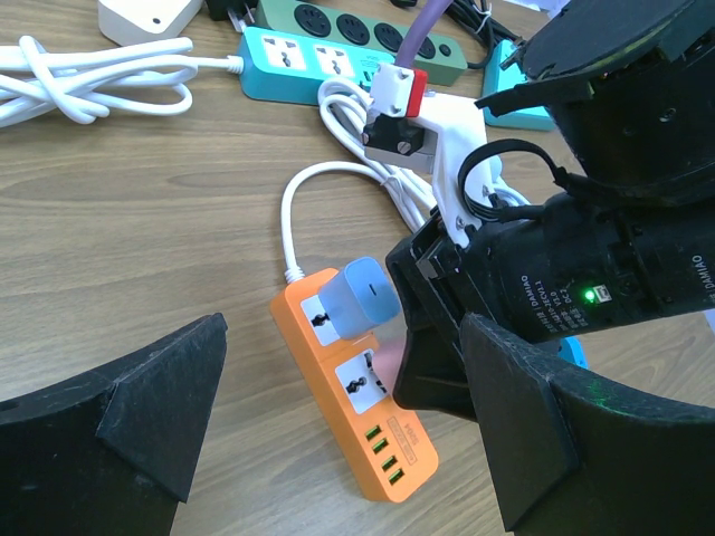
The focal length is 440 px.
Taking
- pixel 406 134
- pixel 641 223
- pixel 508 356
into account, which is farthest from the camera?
pixel 406 134

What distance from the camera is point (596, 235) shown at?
164mm

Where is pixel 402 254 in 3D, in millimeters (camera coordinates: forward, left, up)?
(192, -18, 9)

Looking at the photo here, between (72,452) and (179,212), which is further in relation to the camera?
(179,212)

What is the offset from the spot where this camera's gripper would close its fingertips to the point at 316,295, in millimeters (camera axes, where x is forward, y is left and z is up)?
(148, 24, 2)

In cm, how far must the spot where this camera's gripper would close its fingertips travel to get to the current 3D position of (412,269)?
5.5

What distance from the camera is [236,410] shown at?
0.902ft

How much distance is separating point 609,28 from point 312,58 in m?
0.315

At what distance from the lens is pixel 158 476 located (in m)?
0.100

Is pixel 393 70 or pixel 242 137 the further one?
pixel 242 137

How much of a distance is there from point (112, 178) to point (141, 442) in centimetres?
25.1

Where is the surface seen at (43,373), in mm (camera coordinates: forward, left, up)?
(233, 171, -54)

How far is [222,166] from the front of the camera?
0.333 metres

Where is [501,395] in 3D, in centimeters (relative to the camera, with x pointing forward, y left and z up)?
(11.1, -3.6, -3.1)

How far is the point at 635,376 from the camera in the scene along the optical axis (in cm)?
49.7

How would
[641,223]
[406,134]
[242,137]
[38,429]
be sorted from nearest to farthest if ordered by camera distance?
[38,429] → [641,223] → [406,134] → [242,137]

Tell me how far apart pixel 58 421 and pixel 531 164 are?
57.2cm

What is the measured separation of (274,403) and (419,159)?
0.613ft

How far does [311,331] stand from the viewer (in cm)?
28.6

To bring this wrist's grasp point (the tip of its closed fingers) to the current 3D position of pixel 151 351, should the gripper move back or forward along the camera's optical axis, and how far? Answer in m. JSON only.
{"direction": "back", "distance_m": 0.043}

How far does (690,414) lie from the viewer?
2.43 inches

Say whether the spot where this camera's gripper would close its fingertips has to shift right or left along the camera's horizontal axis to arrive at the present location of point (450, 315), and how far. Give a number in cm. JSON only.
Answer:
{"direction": "right", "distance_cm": 4.6}

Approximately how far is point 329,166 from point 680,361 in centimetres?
51.8

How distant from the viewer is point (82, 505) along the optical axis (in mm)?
73

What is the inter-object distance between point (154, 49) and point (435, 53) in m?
0.318

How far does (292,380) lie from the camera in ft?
0.984
